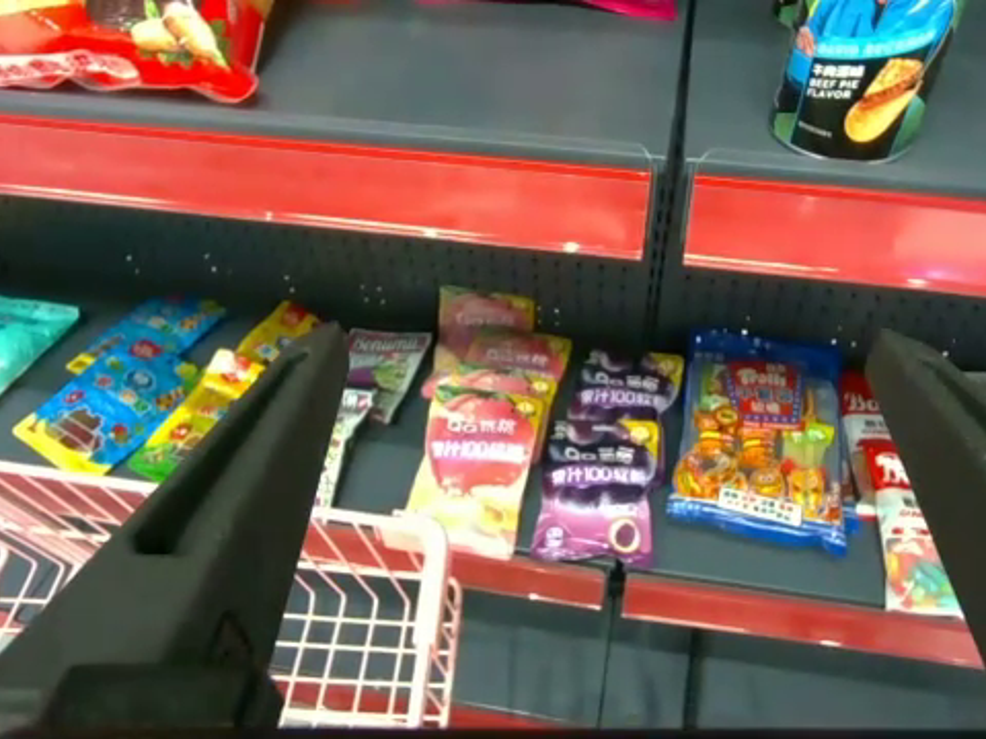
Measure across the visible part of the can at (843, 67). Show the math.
Physical span ~ 5.8 cm
Edge pixels: (791, 55), (931, 88)
Apparent span = sqrt((931 - 791)**2 + (88 - 55)**2) = 144 px
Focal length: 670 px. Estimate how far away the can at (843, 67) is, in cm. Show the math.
Distance = focal length * physical span / apparent span = 670 * 5.8 / 144 = 27.0 cm
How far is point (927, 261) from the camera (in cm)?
28.5
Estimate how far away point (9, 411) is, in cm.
73.7
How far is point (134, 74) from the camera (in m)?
0.339
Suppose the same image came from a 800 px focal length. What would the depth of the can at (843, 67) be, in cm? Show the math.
Distance = focal length * physical span / apparent span = 800 * 5.8 / 144 = 32.2 cm
